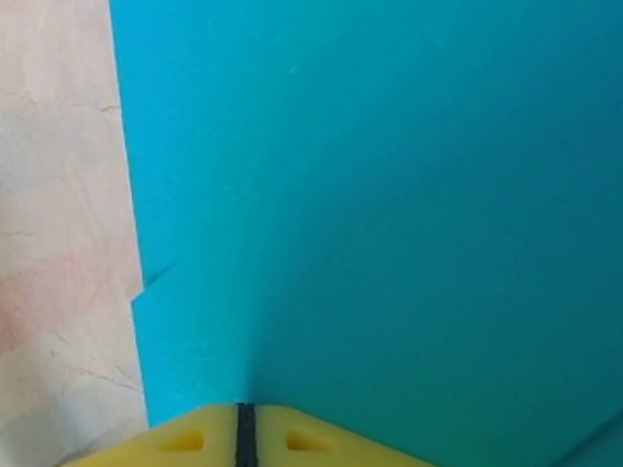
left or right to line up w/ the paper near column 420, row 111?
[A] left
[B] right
B
